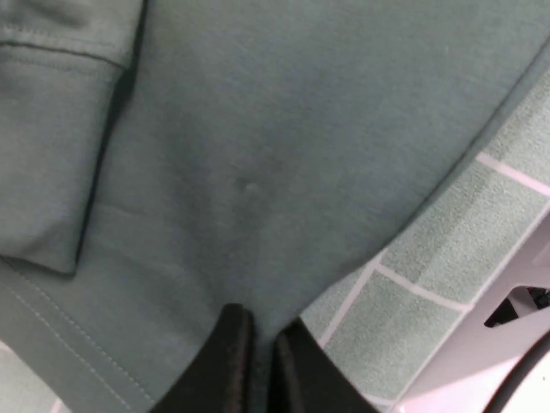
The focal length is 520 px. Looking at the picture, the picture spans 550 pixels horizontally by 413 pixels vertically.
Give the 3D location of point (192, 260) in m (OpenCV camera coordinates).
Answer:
(-0.026, 0.017, 0.164)

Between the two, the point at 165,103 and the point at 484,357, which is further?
the point at 484,357

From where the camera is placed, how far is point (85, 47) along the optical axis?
0.484 feet

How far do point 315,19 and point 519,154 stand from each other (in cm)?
7.7

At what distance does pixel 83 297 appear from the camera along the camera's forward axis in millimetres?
173

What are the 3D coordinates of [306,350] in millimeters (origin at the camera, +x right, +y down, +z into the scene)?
(6, 26, 93)

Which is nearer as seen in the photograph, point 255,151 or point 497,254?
point 255,151

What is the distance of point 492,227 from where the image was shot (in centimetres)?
17.5

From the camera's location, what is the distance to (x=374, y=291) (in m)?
0.183

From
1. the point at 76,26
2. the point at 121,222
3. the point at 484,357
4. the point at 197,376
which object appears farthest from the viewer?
the point at 484,357

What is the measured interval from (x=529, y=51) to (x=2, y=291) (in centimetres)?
17.8

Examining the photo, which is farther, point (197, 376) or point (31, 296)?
point (31, 296)

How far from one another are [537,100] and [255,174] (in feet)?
0.288

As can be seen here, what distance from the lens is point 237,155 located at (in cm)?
15.4

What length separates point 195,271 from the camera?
0.538ft

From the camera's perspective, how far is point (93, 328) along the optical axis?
17.3cm

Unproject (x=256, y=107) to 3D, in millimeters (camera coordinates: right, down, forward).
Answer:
(-5, -29, 152)

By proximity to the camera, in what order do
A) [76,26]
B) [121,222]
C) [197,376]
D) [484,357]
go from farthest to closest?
[484,357] > [121,222] > [76,26] > [197,376]

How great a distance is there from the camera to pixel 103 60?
0.491ft

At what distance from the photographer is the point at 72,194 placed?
0.160 meters

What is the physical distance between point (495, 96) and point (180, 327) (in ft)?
0.378

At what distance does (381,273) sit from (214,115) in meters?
0.079
